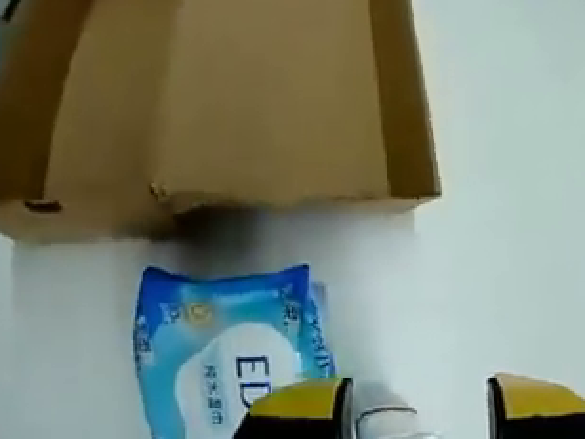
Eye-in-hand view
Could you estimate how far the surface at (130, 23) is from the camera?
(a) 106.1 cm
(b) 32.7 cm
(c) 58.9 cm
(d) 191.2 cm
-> (b)
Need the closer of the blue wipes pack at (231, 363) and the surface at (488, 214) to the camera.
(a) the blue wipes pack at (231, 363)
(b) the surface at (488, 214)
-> (a)
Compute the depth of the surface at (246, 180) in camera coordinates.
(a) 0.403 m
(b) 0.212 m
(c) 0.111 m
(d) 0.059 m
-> (b)
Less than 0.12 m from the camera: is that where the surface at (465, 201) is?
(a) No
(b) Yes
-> (a)
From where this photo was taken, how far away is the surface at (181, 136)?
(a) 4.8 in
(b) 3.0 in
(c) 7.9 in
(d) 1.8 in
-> (c)
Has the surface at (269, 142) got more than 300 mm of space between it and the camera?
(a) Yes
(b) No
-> (b)
